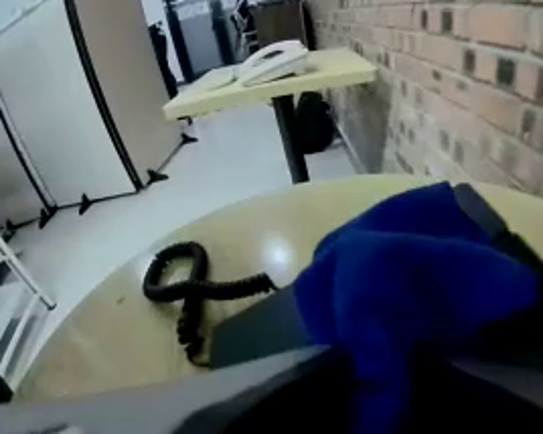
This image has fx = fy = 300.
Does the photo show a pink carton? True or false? False.
